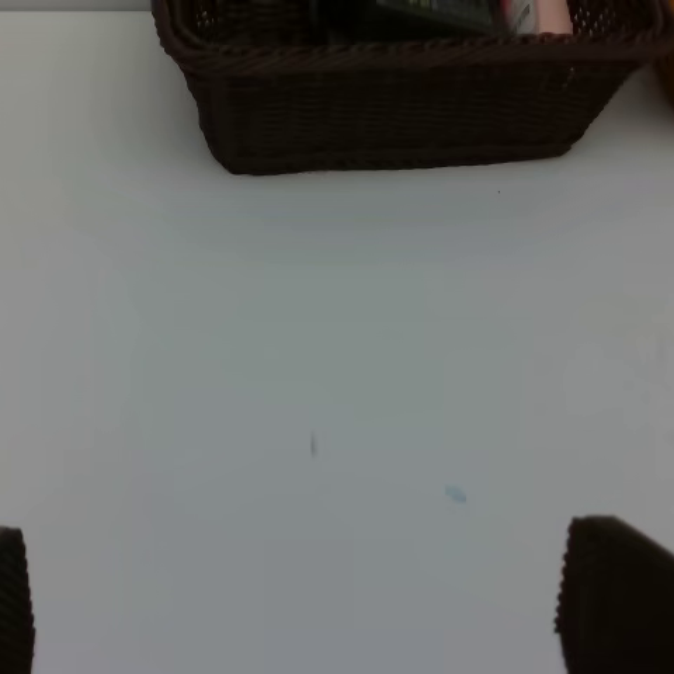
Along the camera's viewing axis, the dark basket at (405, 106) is 19.5 inches out.
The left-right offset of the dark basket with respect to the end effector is 3.0 inches to the right.
